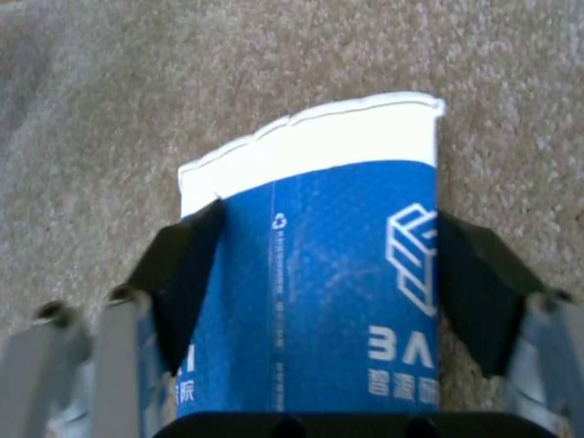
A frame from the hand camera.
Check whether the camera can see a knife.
No.
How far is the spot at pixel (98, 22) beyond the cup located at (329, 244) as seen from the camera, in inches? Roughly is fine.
6
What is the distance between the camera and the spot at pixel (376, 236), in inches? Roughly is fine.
4
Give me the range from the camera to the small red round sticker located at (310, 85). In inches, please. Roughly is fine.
No small red round sticker in this image.
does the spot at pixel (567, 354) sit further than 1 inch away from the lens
Yes.
